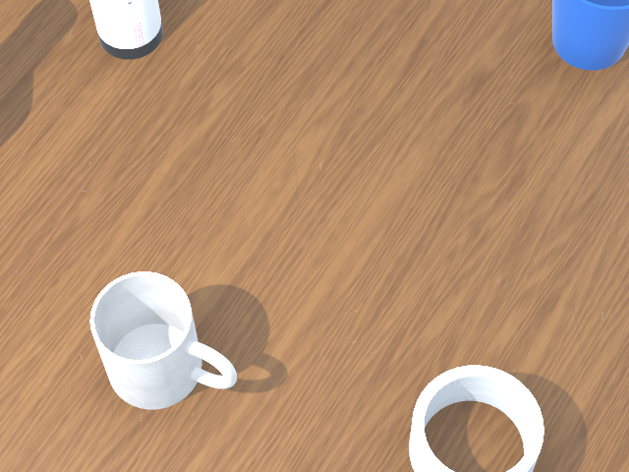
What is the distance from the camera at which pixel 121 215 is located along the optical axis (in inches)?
44.43

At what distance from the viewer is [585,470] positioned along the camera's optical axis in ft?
3.36

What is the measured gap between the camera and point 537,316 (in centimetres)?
108.2

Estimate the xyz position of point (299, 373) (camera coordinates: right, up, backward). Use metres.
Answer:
(-0.012, -0.104, -1.062)

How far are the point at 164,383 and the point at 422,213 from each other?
257 millimetres

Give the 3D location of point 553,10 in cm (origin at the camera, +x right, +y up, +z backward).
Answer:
(19.7, 18.6, -115.8)

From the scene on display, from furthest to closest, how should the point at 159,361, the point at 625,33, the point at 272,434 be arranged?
the point at 625,33 > the point at 272,434 > the point at 159,361

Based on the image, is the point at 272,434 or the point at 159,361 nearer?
the point at 159,361

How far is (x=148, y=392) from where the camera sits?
3.348ft

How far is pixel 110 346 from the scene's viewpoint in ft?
3.46

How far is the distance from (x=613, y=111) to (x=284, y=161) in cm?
27.8

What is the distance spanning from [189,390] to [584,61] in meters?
0.43

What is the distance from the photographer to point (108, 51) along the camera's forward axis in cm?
120.1

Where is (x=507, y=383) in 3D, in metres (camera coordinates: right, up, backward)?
(0.138, -0.105, -1.005)

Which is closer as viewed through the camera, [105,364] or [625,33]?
[105,364]

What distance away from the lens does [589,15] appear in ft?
3.64

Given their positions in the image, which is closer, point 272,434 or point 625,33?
point 272,434

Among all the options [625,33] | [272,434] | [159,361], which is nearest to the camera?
[159,361]

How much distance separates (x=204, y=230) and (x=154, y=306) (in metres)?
0.10

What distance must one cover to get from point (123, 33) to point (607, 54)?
40.3cm

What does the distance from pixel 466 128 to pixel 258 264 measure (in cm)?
21.1

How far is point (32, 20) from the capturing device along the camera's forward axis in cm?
122.2

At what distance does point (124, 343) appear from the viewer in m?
1.07
